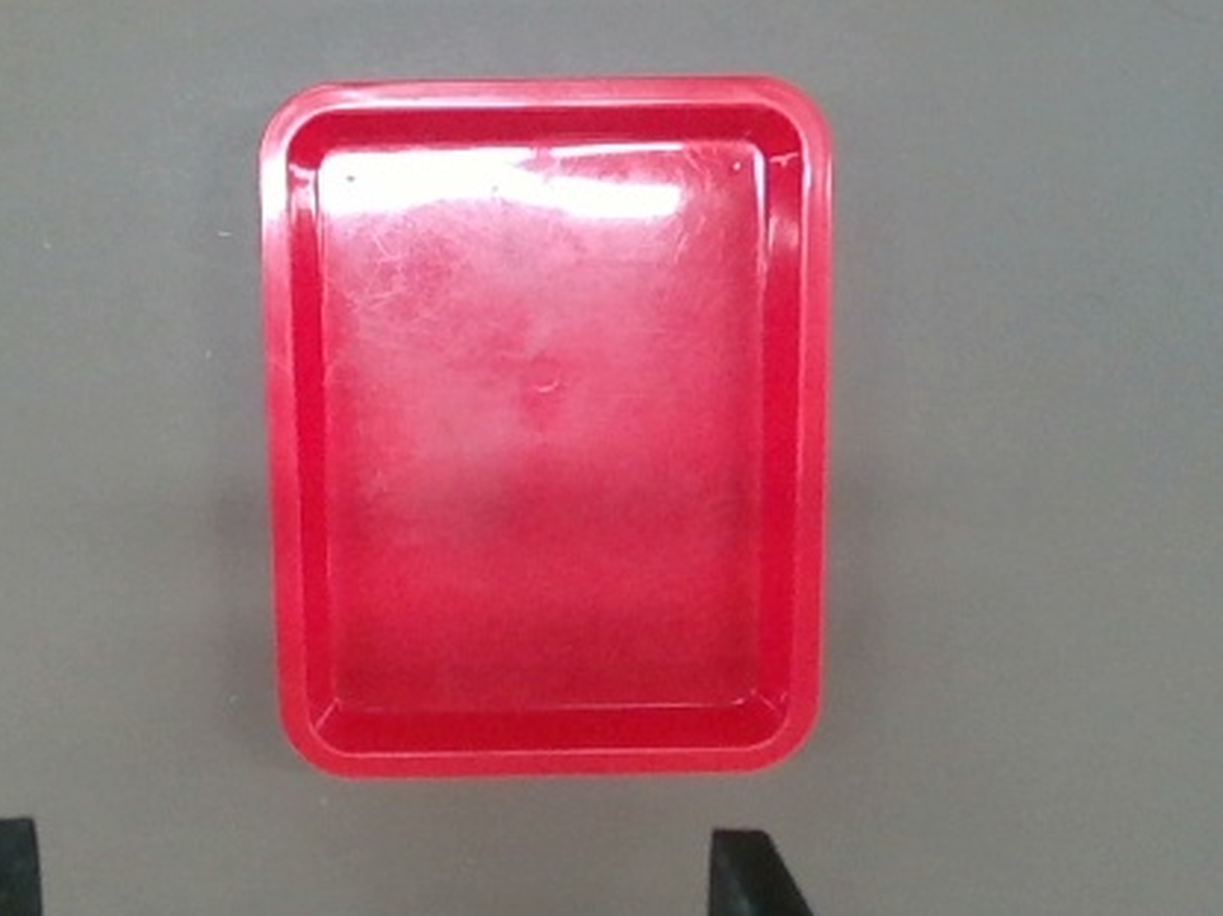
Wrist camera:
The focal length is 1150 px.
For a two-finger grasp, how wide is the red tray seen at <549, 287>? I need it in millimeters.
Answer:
262 millimetres
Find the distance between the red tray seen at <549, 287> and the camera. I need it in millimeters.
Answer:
559 millimetres
